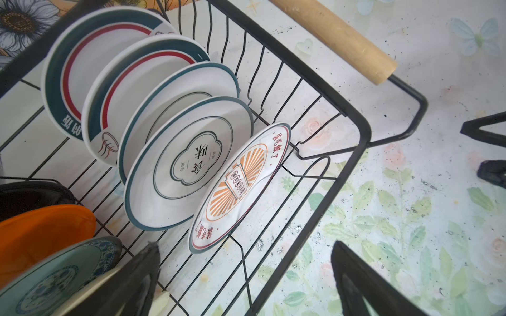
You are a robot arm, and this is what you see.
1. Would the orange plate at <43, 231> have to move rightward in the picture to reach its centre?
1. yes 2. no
1
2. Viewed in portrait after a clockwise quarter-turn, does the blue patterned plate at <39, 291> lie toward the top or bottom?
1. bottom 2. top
2
